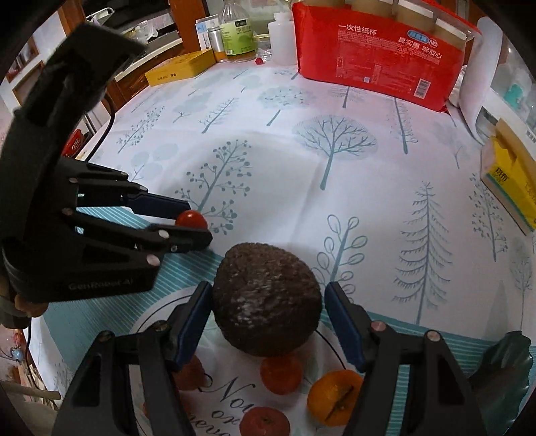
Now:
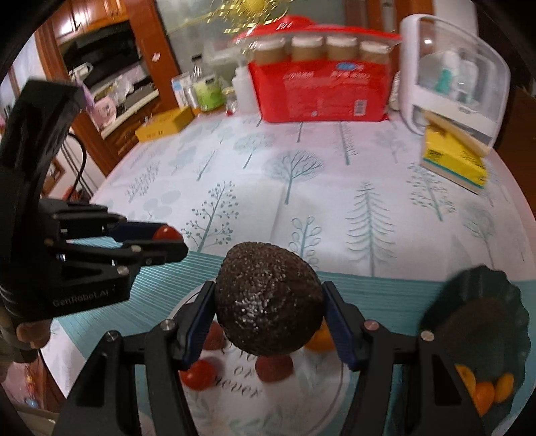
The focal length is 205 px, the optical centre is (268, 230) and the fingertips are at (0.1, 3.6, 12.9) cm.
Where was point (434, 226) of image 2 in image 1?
[488, 266]
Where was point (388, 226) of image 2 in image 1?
[445, 254]
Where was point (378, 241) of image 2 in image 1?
[432, 275]
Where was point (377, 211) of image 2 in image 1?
[437, 230]
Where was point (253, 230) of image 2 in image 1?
[266, 218]
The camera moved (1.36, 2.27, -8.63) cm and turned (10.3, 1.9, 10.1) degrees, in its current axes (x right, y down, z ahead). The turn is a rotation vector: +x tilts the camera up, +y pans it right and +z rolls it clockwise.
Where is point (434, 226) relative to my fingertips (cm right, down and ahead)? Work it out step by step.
Match in image 1: (488, 266)
Lens distortion: too large to triangulate
Depth by eye ≈ 20.4 cm
Right of the camera ≈ 21.8 cm
Down from the camera ≈ -0.5 cm
Offset = (right, down, depth) - fingertips = (21.8, -0.5, 20.4) - (0.1, 3.6, 12.9) = (21.7, -4.1, 7.5) cm
Is that point where the fingertips would close? no
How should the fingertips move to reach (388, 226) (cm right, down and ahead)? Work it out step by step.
Match in image 1: (445, 254)
Lens distortion: too large to triangulate
Depth by eye ≈ 22.0 cm
Right of the camera ≈ 14.5 cm
Down from the camera ≈ -0.5 cm
Offset = (right, down, depth) - fingertips = (14.5, -0.5, 22.0) - (0.1, 3.6, 12.9) = (14.4, -4.1, 9.1) cm
Is that point where the fingertips would close? no
